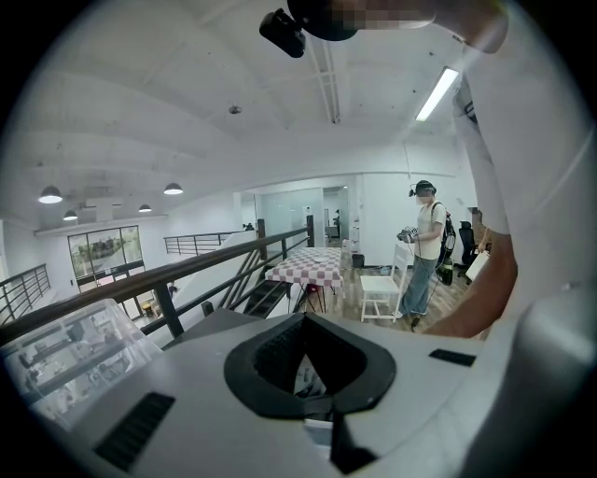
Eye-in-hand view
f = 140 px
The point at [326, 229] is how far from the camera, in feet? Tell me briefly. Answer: The estimated depth of the point at [326, 229] from the camera is 16.1 feet.
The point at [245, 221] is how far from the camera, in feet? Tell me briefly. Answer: The estimated depth of the point at [245, 221] from the camera is 16.9 feet.
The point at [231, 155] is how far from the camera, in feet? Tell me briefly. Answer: The estimated depth of the point at [231, 155] from the camera is 10.9 feet.
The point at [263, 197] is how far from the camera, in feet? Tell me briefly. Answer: The estimated depth of the point at [263, 197] from the camera is 16.5 feet.
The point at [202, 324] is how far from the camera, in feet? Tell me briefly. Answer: The estimated depth of the point at [202, 324] from the camera is 1.7 feet.
